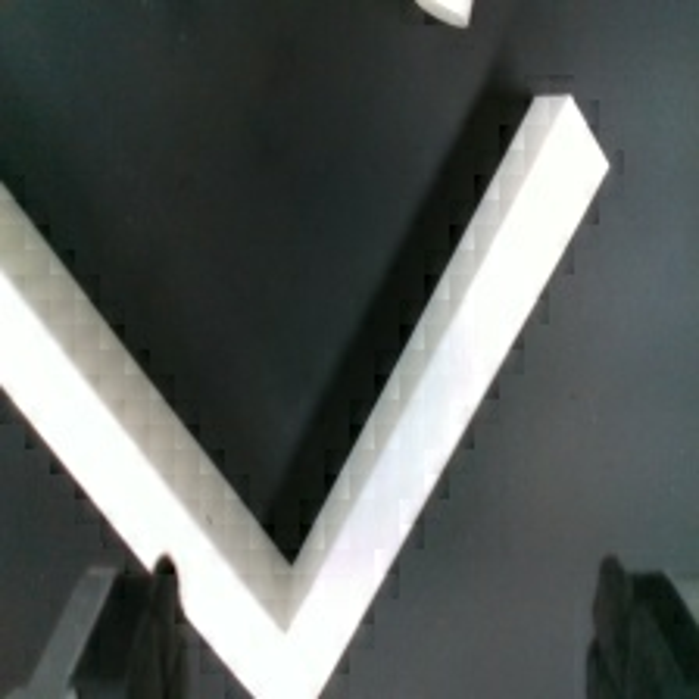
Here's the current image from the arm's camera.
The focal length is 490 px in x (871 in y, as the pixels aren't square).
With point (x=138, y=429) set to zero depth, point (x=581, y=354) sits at 2.8 cm.
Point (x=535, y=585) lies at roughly 22.7 cm from the camera.
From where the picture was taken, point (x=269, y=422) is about 20.7 cm away.
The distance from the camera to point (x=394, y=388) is 19.8 cm.
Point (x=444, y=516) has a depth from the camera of 22.0 cm.
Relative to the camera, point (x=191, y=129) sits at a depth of 18.9 cm.
